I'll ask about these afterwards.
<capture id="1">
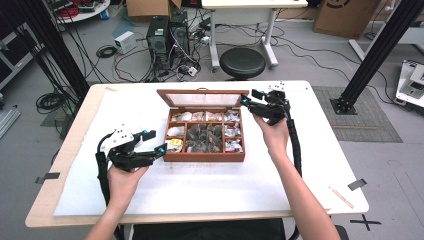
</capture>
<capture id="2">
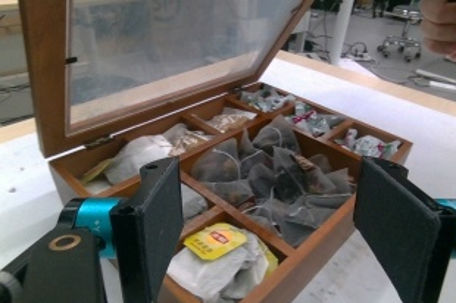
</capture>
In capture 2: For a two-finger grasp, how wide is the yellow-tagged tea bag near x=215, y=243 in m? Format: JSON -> {"answer_m": 0.033}
